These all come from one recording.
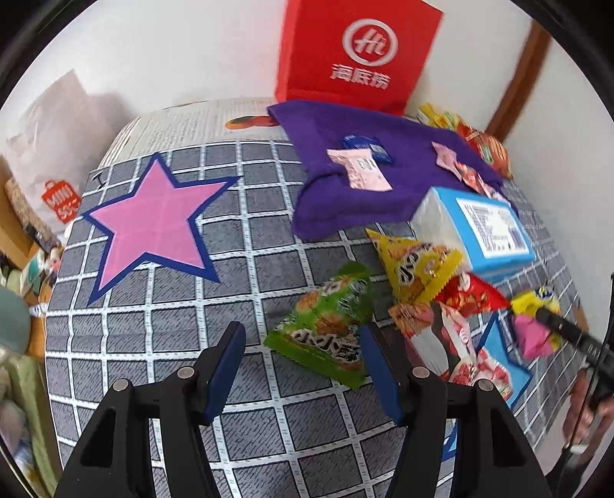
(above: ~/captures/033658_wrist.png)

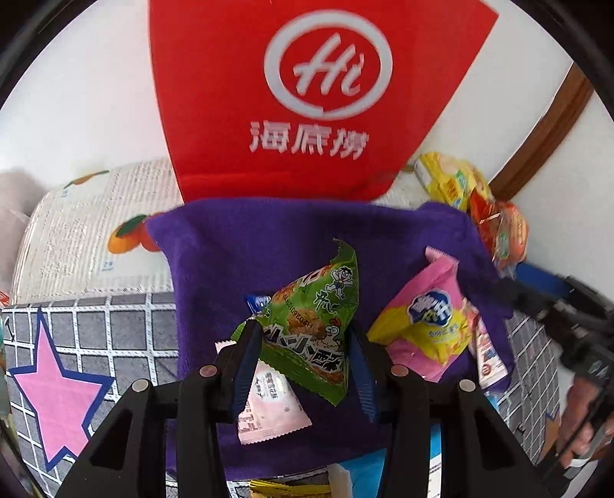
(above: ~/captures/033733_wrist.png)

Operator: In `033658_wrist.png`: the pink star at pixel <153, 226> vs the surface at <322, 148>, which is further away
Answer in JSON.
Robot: {"value": "surface at <322, 148>"}
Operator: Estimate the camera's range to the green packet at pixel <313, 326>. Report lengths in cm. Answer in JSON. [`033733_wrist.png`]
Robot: {"value_cm": 11.1}
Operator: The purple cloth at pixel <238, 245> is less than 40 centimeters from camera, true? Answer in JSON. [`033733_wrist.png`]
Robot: {"value": true}
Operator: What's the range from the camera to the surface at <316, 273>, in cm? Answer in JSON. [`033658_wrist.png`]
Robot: {"value_cm": 18.8}
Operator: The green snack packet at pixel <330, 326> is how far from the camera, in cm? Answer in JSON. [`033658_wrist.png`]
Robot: {"value_cm": 13.2}
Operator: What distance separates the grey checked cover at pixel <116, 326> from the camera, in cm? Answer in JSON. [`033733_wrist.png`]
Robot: {"value_cm": 15.0}
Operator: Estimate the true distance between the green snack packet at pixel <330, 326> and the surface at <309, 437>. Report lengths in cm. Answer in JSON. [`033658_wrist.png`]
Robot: {"value_cm": 7.8}
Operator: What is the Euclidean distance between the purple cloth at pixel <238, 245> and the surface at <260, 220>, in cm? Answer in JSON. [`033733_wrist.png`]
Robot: {"value_cm": 2.8}
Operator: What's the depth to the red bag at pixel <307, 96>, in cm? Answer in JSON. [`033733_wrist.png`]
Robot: {"value_cm": 12.8}
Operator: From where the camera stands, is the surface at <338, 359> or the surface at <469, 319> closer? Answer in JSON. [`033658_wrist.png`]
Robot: {"value": "surface at <338, 359>"}
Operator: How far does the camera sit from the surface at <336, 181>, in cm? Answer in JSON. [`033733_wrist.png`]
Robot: {"value_cm": 21.7}
